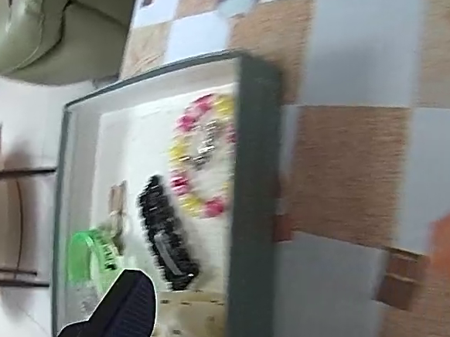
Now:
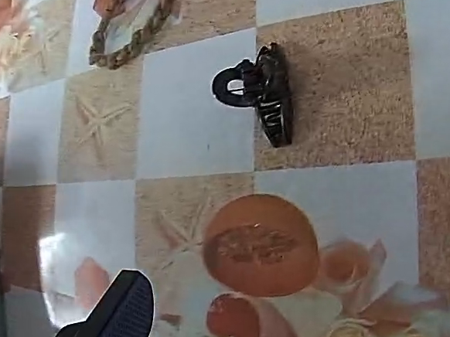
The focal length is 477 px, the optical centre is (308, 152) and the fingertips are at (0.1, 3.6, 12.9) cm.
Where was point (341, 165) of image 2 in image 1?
out of view
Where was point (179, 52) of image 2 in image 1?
out of view
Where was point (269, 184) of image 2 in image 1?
out of view
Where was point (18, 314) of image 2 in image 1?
[301, 272]
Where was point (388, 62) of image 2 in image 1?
out of view
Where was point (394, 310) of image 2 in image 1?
out of view
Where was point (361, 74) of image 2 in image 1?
out of view
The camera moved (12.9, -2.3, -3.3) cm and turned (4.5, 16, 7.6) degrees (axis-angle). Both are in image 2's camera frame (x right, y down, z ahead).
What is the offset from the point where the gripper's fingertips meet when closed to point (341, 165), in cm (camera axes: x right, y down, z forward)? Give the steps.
In image 1: out of view, so can't triangulate
Depth by eye: about 17.9 cm
Right of the camera = (x - centre x) * depth / focal length = (341 - 308) * 17.9 / 477 = 1.2 cm
Down from the camera = (y - centre y) * depth / focal length = (165 - 152) * 17.9 / 477 = 0.5 cm
Offset = (right, down, depth) - fingertips = (1.2, 0.5, 17.9) - (0.1, 3.6, 12.9) = (1.1, -3.1, 5.0) cm
Between the fingers? no
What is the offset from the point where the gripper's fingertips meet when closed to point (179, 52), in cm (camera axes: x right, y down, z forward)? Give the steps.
In image 1: out of view, so can't triangulate
Depth by eye: about 22.0 cm
Right of the camera: about -6.2 cm
Down from the camera: about -4.8 cm
Offset = (right, down, depth) - fingertips = (-6.2, -4.8, 22.0) - (0.1, 3.6, 12.9) = (-6.3, -8.4, 9.1) cm
Between the fingers? no
